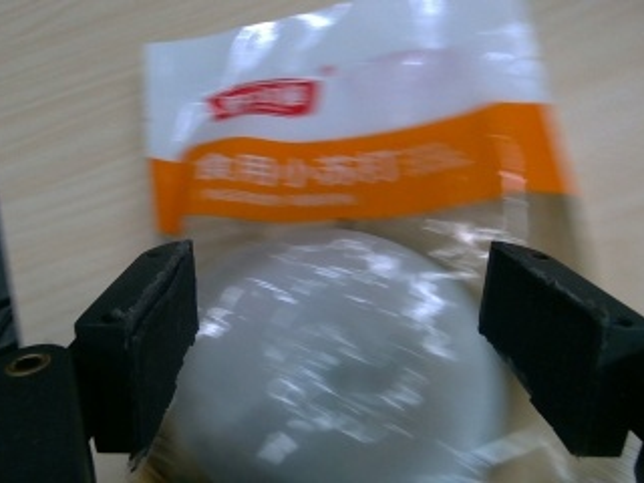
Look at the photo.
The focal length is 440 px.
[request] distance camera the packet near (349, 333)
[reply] Roughly 0.127 m.
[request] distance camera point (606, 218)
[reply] Roughly 0.172 m.
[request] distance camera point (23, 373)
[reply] Roughly 0.059 m.
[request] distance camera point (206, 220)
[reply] Roughly 0.153 m.
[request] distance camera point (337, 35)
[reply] Roughly 0.185 m.
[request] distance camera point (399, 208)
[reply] Roughly 0.153 m.
